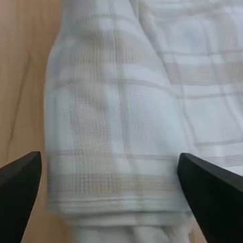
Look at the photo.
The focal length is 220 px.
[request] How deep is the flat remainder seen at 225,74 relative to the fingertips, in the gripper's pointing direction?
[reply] approximately 88 millimeters
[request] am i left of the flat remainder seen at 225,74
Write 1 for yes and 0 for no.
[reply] 1
